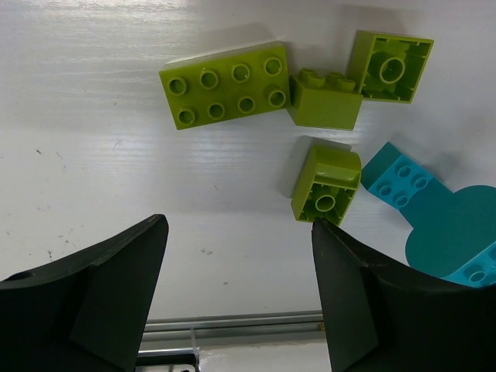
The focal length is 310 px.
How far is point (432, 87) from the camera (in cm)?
18.2
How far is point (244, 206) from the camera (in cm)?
21.9
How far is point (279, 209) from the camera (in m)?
0.223
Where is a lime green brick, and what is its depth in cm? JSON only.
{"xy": [328, 184], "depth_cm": 18.5}
